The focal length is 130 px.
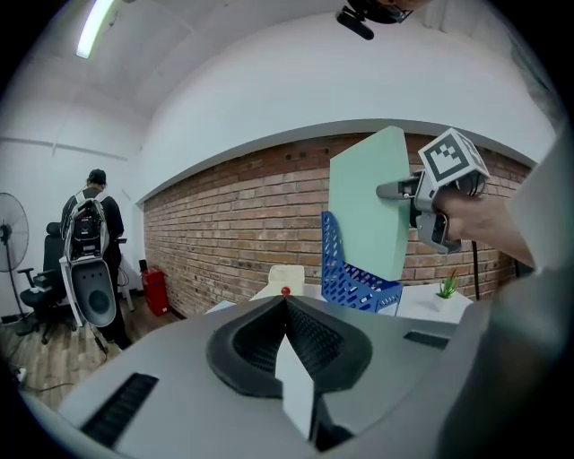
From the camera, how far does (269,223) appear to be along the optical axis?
2.311ft

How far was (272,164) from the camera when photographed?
690 mm

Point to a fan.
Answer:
(10,242)

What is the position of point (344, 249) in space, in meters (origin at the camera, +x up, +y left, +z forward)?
(-0.054, -0.164, 0.363)

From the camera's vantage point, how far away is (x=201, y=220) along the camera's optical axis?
906 mm

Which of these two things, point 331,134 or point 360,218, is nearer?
point 360,218

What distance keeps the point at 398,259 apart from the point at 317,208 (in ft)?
1.422

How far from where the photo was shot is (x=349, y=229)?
346mm

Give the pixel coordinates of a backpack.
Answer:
[89,224]

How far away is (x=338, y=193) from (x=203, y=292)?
46.31 inches

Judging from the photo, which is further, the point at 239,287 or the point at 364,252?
the point at 239,287

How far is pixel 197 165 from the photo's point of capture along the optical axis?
74.7 centimetres

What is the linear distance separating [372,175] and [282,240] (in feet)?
1.640

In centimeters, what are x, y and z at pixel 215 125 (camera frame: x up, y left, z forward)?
(65.4, 44.3, 66.6)

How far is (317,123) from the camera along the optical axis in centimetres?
46.4

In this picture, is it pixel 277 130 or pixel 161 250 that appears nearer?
pixel 277 130

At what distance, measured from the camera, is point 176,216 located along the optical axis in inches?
41.32

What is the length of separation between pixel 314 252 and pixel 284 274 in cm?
22.3

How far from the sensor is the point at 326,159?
0.592 meters
